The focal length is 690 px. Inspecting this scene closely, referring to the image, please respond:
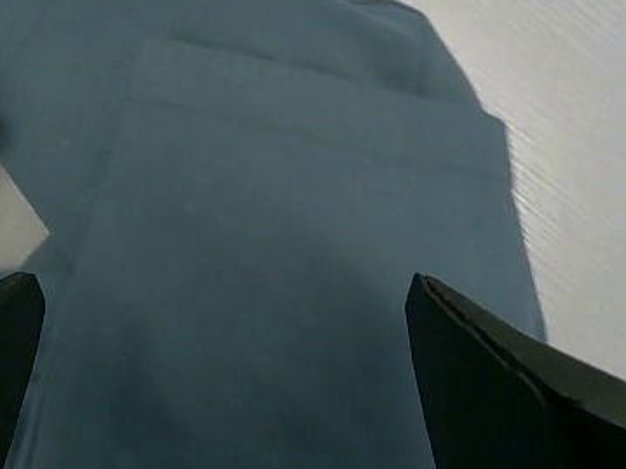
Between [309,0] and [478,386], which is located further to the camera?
[309,0]

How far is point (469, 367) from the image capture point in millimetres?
111

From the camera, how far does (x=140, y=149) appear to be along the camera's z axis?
22.9cm

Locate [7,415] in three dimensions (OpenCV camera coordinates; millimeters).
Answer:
(-59, 35, 127)

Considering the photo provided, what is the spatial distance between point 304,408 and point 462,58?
14.5 centimetres

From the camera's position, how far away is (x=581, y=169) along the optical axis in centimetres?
26.9

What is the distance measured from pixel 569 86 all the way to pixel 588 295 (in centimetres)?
8.0

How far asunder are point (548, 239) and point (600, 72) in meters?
0.067

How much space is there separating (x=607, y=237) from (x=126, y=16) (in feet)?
0.659

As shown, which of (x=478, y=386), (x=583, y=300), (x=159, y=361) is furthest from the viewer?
(x=583, y=300)

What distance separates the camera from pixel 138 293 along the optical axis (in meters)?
0.221

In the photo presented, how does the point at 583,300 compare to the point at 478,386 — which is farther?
the point at 583,300

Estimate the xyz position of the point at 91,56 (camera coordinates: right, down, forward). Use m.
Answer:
(-0.085, -0.068, 0.254)

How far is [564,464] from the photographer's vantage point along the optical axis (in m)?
0.079

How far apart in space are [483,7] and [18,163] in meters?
0.193

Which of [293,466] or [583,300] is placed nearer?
[293,466]

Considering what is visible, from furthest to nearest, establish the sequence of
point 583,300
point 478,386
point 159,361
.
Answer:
point 583,300 → point 159,361 → point 478,386

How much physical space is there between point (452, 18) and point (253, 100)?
0.302 feet

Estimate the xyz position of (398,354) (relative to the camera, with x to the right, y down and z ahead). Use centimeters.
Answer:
(2.7, 3.8, 22.4)

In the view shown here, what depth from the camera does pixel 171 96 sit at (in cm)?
22.9

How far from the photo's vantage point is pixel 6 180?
27.0 centimetres

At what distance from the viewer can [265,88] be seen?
226 mm

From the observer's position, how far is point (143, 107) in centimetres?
23.0
